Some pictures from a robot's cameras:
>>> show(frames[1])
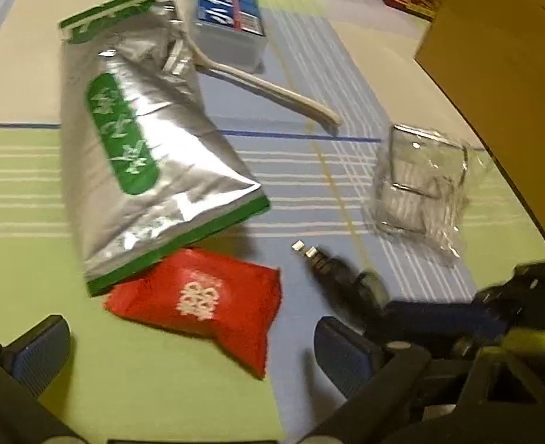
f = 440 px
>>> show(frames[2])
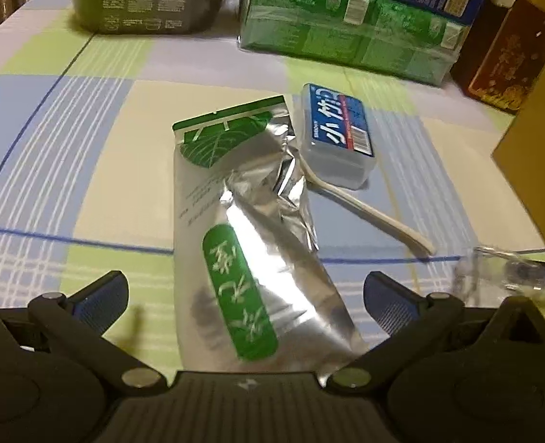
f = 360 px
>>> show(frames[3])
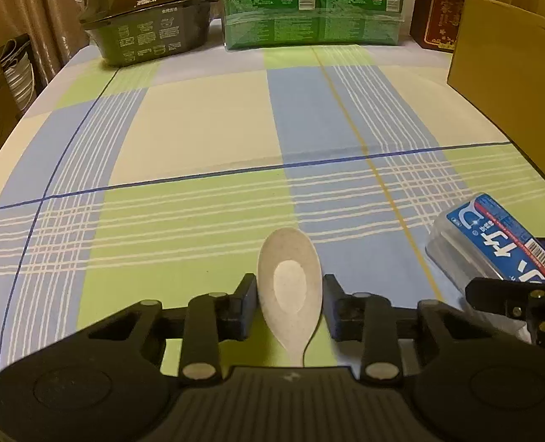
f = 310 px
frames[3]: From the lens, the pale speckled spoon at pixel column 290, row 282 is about 6.2 inches away.
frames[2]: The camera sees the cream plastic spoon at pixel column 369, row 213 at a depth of 9.4 inches.
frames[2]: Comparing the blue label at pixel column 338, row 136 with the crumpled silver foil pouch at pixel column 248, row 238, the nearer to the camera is the crumpled silver foil pouch.
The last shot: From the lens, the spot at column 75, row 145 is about 10.4 inches away.
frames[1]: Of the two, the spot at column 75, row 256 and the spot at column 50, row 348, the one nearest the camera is the spot at column 50, row 348.
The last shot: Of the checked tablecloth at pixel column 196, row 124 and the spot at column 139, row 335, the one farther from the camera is the checked tablecloth at pixel column 196, row 124.
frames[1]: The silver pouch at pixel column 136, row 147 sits 7.0 inches from the camera.
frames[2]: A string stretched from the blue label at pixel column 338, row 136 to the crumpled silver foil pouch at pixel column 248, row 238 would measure 4.6 inches.
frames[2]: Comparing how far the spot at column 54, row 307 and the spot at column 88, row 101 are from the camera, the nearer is the spot at column 54, row 307.
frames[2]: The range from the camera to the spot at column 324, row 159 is 9.3 inches.
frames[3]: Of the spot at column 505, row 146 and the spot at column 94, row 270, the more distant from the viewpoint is the spot at column 505, row 146.
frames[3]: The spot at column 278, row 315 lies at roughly 5.8 inches from the camera.
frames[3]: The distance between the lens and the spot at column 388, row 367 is 2.4 inches.
